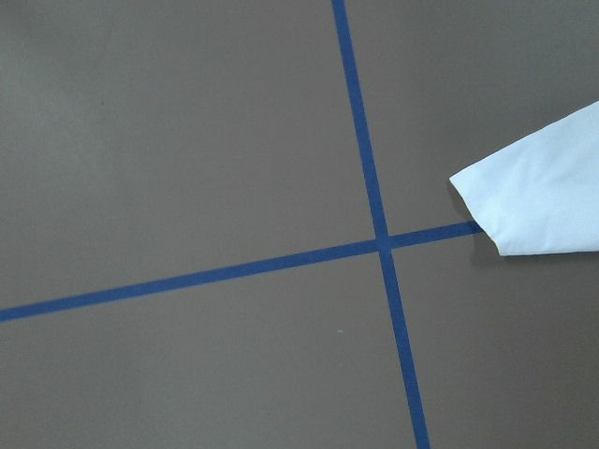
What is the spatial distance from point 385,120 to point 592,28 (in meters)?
0.17

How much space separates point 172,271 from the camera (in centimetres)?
34.9

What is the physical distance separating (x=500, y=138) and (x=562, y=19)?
0.10 meters

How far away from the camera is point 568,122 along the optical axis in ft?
1.06

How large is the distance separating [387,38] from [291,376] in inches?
10.76

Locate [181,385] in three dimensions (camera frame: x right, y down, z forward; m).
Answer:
(-0.094, 0.125, 0.343)

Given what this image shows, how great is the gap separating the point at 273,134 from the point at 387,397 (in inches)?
8.67

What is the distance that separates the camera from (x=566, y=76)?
32.7cm

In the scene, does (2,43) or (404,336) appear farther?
(2,43)

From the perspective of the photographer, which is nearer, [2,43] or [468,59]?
[468,59]

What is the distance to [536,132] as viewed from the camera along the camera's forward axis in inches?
12.86

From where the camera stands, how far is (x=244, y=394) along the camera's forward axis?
1.109 feet

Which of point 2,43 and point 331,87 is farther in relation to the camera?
point 2,43

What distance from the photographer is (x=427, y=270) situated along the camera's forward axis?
1.081 feet

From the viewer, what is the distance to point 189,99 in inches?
13.96

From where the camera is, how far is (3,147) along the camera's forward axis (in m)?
0.37

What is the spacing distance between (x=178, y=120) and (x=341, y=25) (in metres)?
0.15

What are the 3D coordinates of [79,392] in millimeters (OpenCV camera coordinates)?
(-178, 134, 351)

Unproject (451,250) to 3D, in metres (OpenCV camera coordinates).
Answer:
(0.114, 0.018, 0.329)

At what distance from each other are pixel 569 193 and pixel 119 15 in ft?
1.26

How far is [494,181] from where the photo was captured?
12.82 inches
